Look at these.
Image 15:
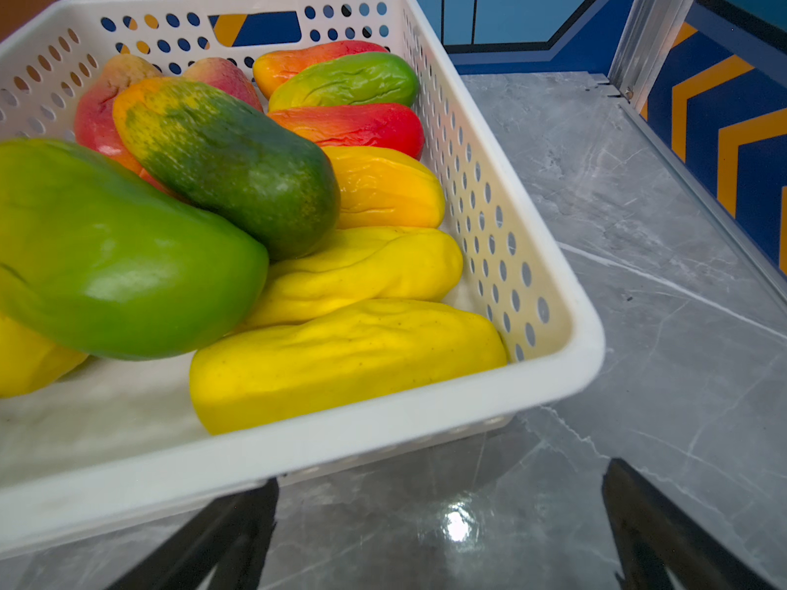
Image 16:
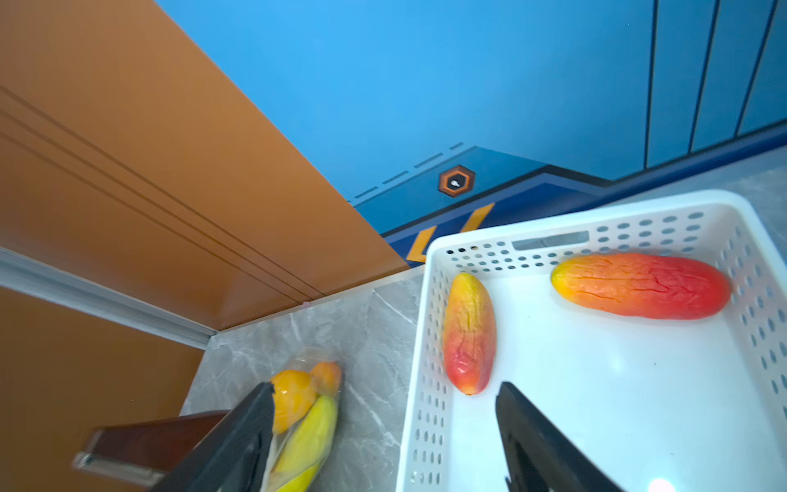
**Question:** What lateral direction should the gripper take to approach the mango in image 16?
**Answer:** Right.

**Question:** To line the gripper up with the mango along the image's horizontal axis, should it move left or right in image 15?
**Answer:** Left.

